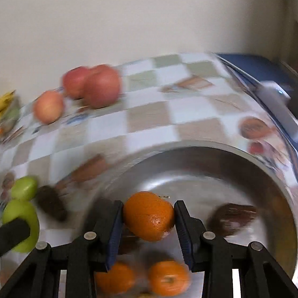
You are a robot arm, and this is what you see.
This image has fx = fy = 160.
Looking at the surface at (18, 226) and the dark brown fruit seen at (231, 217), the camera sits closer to the surface at (18, 226).
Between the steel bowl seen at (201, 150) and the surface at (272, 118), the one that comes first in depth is the steel bowl seen at (201, 150).
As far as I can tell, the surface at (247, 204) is 0.15 meters from the camera.
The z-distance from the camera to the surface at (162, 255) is 0.14 meters.
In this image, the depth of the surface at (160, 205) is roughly 0.10 meters.
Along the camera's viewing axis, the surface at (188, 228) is 0.08 meters out.
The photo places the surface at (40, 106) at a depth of 0.26 meters.
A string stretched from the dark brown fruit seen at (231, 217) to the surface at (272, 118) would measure 0.19 meters.
